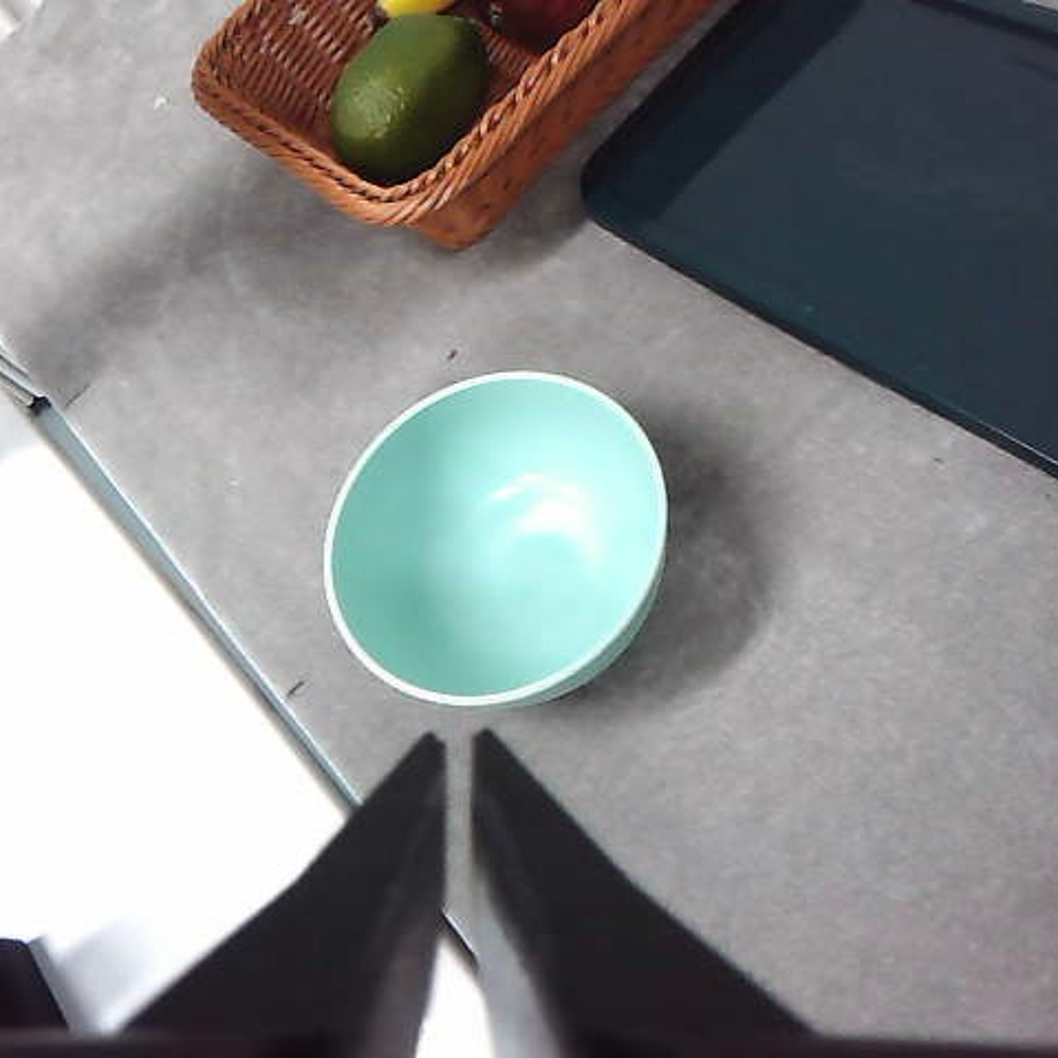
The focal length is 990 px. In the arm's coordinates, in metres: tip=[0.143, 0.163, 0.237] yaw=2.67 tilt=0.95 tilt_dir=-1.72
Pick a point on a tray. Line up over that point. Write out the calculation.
Tray: pixel (922, 219)
Spot straight below the gripper: (741, 953)
Gap right in the image: about 0.099 m
Gap up in the image: about 0.247 m
Image right, in the arm's axes = (cos(yaw), sin(yaw)) = (cos(2.67), sin(2.67)) = (-0.891, 0.454)
Image up, in the arm's axes = (-sin(yaw), cos(yaw)) = (-0.454, -0.891)
Move = gap right * image right + gap up * image up = 0.099 * (-0.891, 0.454) + 0.247 * (-0.454, -0.891) = (-0.200, -0.175) m
Goal = tip + move = (0.143, 0.163) + (-0.200, -0.175) = (-0.057, -0.012) m
Distance to move = sqrt((-0.200)^2 + (-0.175)^2) = 0.266 m
Lined up before the move (within 0.02 m)? 0.266 >= 0.02, so no
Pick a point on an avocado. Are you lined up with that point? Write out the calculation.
Avocado: pixel (411, 95)
Spot straight below the gripper: (741, 953)
Gap right in the image: about -0.084 m
Gap up in the image: about 0.333 m
Image right, in the arm's axes = (cos(yaw), sin(yaw)) = (cos(2.67), sin(2.67)) = (-0.891, 0.454)
Image up, in the arm's axes = (-sin(yaw), cos(yaw)) = (-0.454, -0.891)
Move = gap right * image right + gap up * image up = -0.084 * (-0.891, 0.454) + 0.333 * (-0.454, -0.891) = (-0.076, -0.335) m
Goal = tip + move = (0.143, 0.163) + (-0.076, -0.335) = (0.067, -0.172) m
Distance to move = sqrt((-0.076)^2 + (-0.335)^2) = 0.344 m
Lined up (within 0.02 m)? 0.344 >= 0.02, so no
